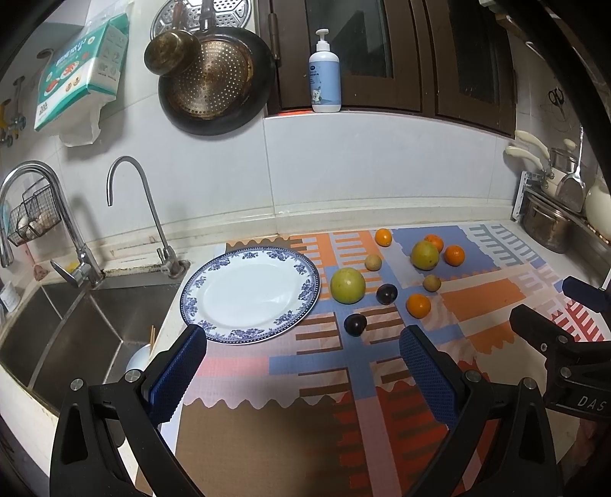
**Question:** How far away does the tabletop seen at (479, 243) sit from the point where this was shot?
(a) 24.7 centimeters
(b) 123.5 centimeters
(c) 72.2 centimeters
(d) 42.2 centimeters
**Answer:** d

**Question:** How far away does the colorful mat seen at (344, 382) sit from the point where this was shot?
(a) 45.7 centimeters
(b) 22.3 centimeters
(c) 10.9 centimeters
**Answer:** b

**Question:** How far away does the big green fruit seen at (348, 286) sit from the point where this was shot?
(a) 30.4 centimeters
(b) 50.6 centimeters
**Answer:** a

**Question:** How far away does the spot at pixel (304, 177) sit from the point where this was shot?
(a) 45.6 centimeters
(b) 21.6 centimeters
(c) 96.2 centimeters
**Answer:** a

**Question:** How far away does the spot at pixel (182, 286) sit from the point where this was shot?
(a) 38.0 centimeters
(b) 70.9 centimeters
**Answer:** a

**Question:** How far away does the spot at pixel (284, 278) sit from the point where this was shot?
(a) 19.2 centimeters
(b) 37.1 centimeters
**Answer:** b

